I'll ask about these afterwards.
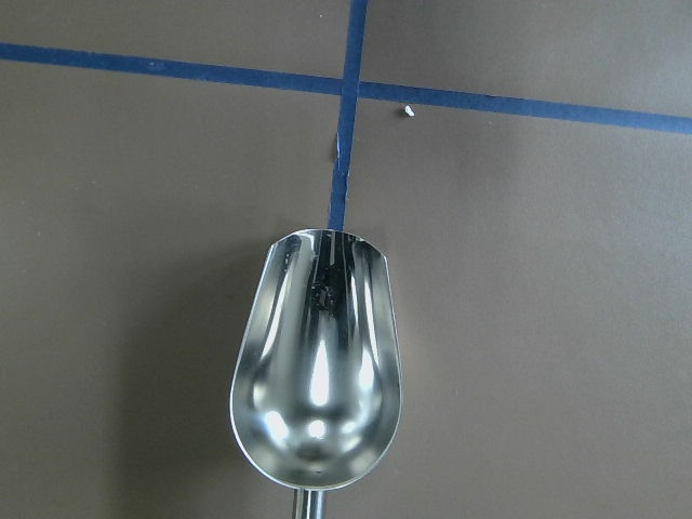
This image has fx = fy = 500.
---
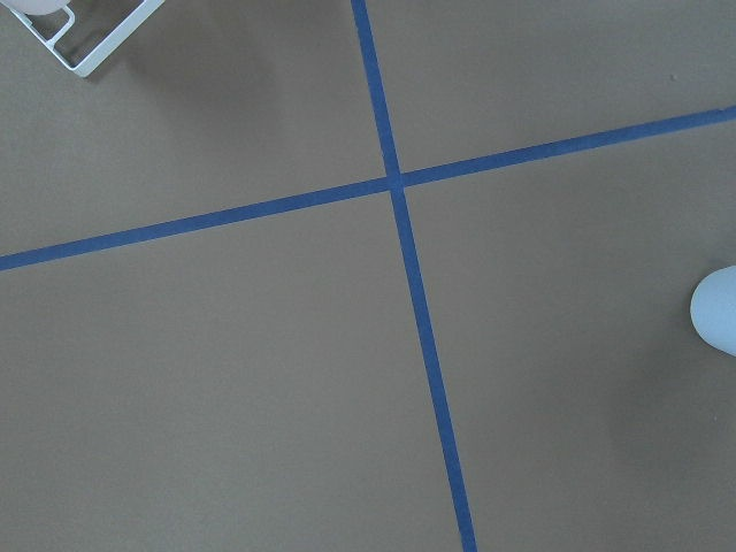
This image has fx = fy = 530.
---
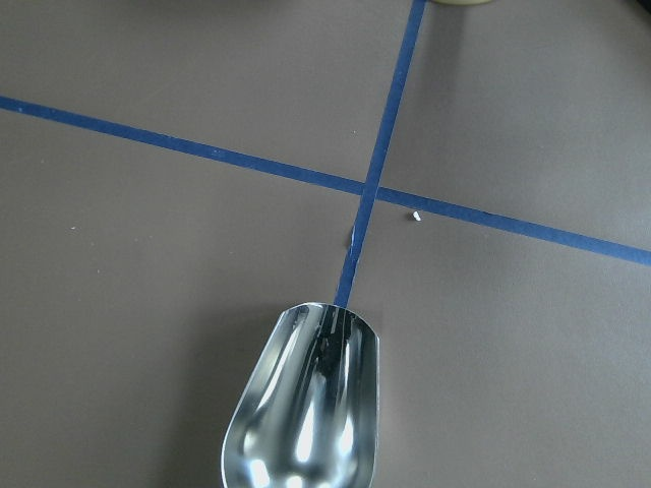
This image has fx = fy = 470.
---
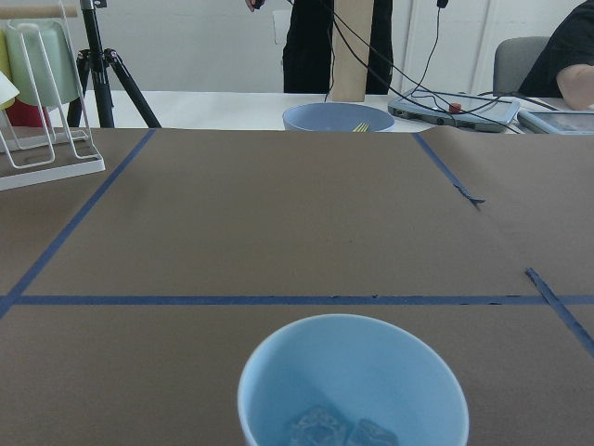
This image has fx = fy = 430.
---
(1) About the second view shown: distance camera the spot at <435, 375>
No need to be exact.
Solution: 38cm
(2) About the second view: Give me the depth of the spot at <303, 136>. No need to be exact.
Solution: 38cm
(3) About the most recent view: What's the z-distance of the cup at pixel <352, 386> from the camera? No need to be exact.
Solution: 18cm
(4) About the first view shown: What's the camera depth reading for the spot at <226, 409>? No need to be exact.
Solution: 32cm
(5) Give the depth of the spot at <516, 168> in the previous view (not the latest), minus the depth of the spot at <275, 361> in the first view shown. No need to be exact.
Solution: 5cm
